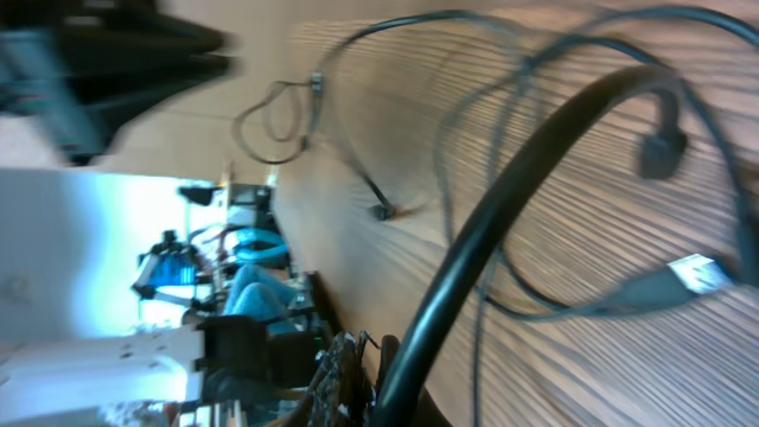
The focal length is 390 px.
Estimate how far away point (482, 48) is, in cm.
26.2
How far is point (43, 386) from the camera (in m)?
0.34
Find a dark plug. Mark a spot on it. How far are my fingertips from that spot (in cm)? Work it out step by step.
Where the fingertips would meet: at (375, 353), depth ≈ 9.5 cm
Dark plug: at (662, 150), depth ≈ 16.0 cm
Forward = object depth - fingertip depth = 16.0 - 9.5 = 6.5 cm
Right of the fingertips ≈ 12.0 cm
Down from the fingertips ≈ -6.1 cm
Straight-line distance = sqrt(forward^2 + right^2 + down^2) = sqrt(6.5^2 + 12.0^2 + (-6.1)^2) = 14.9 cm
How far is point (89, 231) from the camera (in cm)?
336.4
